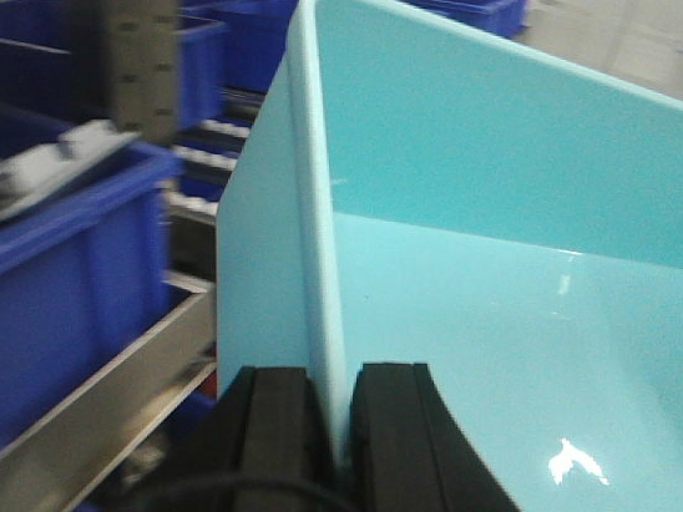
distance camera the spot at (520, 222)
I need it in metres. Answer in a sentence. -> The z-distance from the camera to the spot at (520, 222) is 0.282 metres.
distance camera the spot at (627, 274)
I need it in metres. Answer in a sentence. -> The z-distance from the camera to the spot at (627, 274) is 0.322 metres.
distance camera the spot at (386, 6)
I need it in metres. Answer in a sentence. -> The z-distance from the camera to the spot at (386, 6) is 0.177 metres.
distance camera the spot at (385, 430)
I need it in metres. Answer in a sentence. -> The z-distance from the camera to the spot at (385, 430) is 0.092 metres.
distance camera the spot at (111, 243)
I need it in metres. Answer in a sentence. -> The z-distance from the camera to the spot at (111, 243) is 0.492 metres.
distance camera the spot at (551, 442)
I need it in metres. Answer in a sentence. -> The z-distance from the camera to the spot at (551, 442) is 0.244 metres.
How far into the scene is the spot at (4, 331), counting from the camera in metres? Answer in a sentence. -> Along the camera's viewing axis, the spot at (4, 331) is 0.418 metres out.
